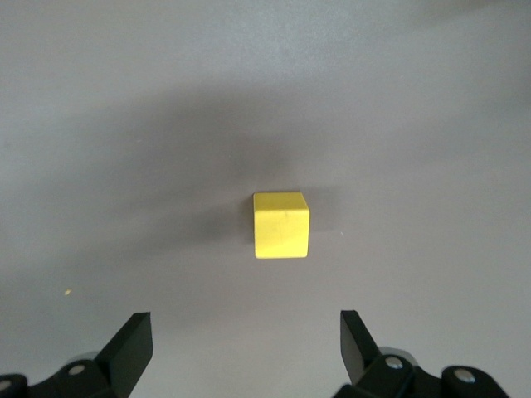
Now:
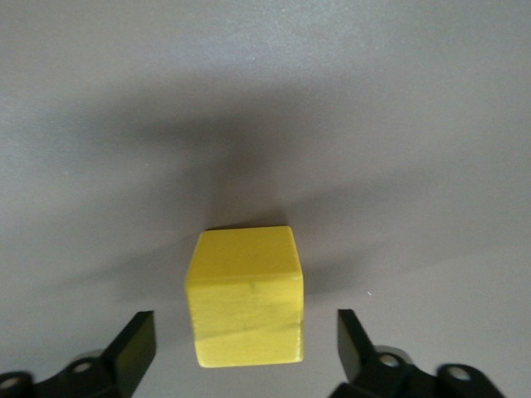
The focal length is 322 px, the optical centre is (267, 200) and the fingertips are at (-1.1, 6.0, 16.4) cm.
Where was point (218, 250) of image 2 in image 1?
[266, 200]
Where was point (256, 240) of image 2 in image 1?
[285, 197]
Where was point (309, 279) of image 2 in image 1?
[309, 222]
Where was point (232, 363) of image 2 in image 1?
[273, 256]
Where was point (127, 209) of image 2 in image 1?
[202, 178]
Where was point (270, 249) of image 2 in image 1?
[293, 200]
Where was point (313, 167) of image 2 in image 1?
[315, 163]
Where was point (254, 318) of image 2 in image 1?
[286, 231]
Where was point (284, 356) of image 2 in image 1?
[298, 253]
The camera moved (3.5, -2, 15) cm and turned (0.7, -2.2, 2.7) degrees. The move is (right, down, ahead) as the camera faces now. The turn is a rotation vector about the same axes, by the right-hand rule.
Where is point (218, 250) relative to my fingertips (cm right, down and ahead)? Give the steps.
In image 1: (266, 200)
Lens distortion: small
Corrected for the turn = (266, 200) rotated by (-0.7, 2.2, -2.7) degrees = (278, 204)
Parallax in x = 278 - 218 = 60 px
Pixels from centre = 278 - 267 = 11 px
Depth = (focal length * move right - pixels from centre * move ahead) / parallax = (322 * 3.5 - 11 * 15) / 60 = (1127 - 165) / 60 = 962 / 60 = 16.0 cm
Right of the camera = (x - centre x) * depth / focal length = (218 - 267) * 16.0 / 322 = -2.4 cm
Down from the camera = (y - centre y) * depth / focal length = (250 - 200) * 16.0 / 322 = 2.5 cm
From the fingertips = (right, down, depth) - fingertips = (-2.4, 2.5, 16.0) - (-1.1, 6.0, 16.4) = (-1.3, -3.5, -0.4) cm
Between the fingers? no
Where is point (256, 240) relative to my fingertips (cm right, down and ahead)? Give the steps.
In image 1: (285, 197)
Lens distortion: small
Corrected for the turn = (285, 197) rotated by (-0.7, 2.2, -2.7) degrees = (297, 200)
Parallax in x = 297 - 256 = 41 px
Pixels from centre = 297 - 267 = 30 px
Depth = (focal length * move right - pixels from centre * move ahead) / parallax = (322 * 3.5 - 30 * 15) / 41 = (1127 - 450) / 41 = 677 / 41 = 16.5 cm
Right of the camera = (x - centre x) * depth / focal length = (256 - 267) * 16.5 / 322 = -0.6 cm
Down from the camera = (y - centre y) * depth / focal length = (240 - 200) * 16.5 / 322 = 2.0 cm
From the fingertips = (right, down, depth) - fingertips = (-0.6, 2.0, 16.5) - (-1.1, 6.0, 16.4) = (0.5, -4.0, 0.1) cm
Between the fingers? no
